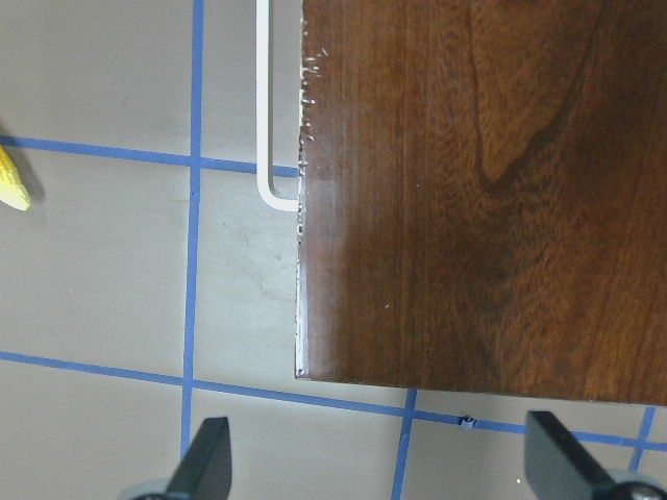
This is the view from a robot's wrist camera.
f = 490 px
Is point (393,329) less than 20 cm out from the lens? Return a boolean.
false
Say the depth of point (442,228). Report lengths in centimeters.
25.1 cm
How far away from the viewer does point (80,243) sit, in centimeters?
50.5 cm
Estimate how far from the lens point (570,78) is. Report lengths in centimeters.
23.0 cm
How far apart, point to point, are point (527,316) and point (570,78), in centimeters?
12.0 cm
